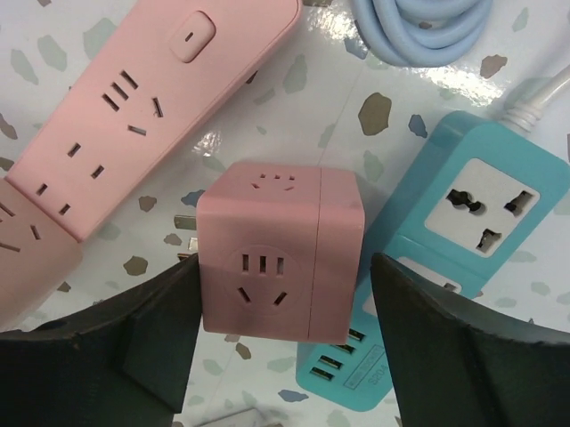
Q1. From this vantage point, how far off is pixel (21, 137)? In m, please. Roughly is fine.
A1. About 0.18 m from the camera.

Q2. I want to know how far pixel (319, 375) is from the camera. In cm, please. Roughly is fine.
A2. Close to 18 cm.

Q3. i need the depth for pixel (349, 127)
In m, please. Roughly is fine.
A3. It's about 0.16 m away.

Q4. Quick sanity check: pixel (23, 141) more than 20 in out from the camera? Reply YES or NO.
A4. NO

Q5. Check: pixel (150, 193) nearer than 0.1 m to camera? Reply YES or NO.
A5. NO

